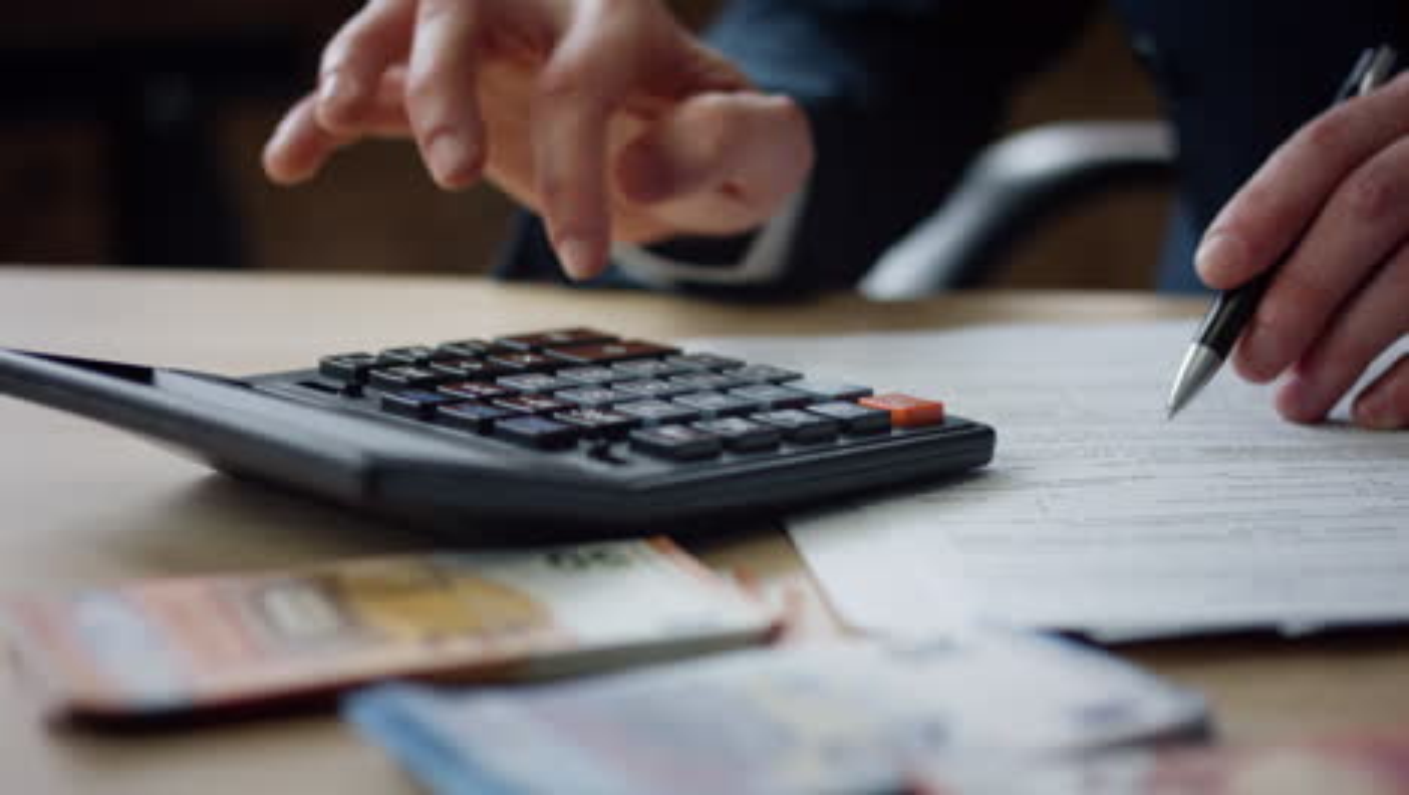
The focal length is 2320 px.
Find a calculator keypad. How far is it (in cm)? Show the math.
Position in the image: (618, 395)
Opposite edges: (317, 371), (943, 420)
Apparent size = sqrt((943 - 317)^2 + (420 - 371)^2) = 628 px
Actual size ≈ 14.4 cm
Distance from the camera = focal length * actual size / apparent size = 2320 * 14.4 / 628 = 53.2 cm
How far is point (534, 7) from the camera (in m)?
0.729
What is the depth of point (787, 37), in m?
0.884
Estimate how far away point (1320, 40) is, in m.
0.866
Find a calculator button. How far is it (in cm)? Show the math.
Position in the image: (609, 353)
Opposite edges: (546, 353), (675, 350)
Apparent size = sqrt((675 - 546)^2 + (353 - 350)^2) = 129 px
Actual size ≈ 3.2 cm
Distance from the camera = focal length * actual size / apparent size = 2320 * 3.2 / 129 = 57.6 cm
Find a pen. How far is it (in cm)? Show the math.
Position in the image: (1250, 293)
Opposite edges: (1169, 417), (1386, 46)
Apparent size = sqrt((1386 - 1169)^2 + (417 - 46)^2) = 430 px
Actual size ≈ 10.9 cm
Distance from the camera = focal length * actual size / apparent size = 2320 * 10.9 / 430 = 58.8 cm
